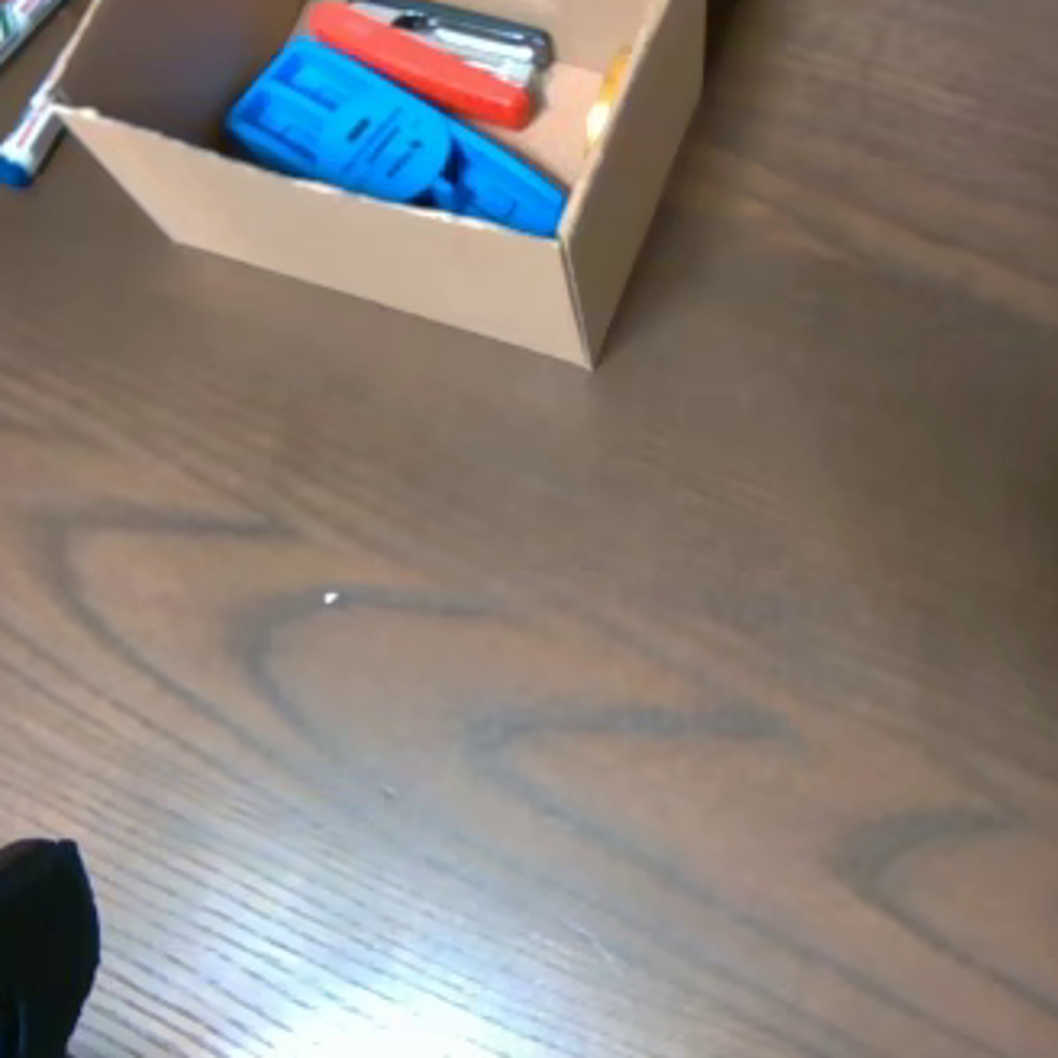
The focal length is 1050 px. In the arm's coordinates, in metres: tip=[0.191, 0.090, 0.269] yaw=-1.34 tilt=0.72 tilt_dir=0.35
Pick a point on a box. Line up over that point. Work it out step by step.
Box: pixel (198, 11)
Going straight down, the gripper lands at: (655, 852)
Offset right in the picture ≈ -0.171 m
Offset up in the picture ≈ 0.313 m
Picture right, in the arm's axes = (cos(yaw), sin(yaw)) = (cos(-1.34), sin(-1.34)) = (0.229, -0.973)
Picture up, in the arm's axes = (-sin(yaw), cos(yaw)) = (0.973, 0.229)
Move = offset right × picture right + offset up × picture up = -0.171 × (0.229, -0.973) + 0.313 × (0.973, 0.229) = (0.265, 0.238) m
Goal = tip + move = (0.191, 0.090) + (0.265, 0.238) = (0.456, 0.328) m
Length of the move = √(0.265² + 0.238²) = 0.356 m
Lined up already (within 0.02 m)? 0.356 ≥ 0.02, so no
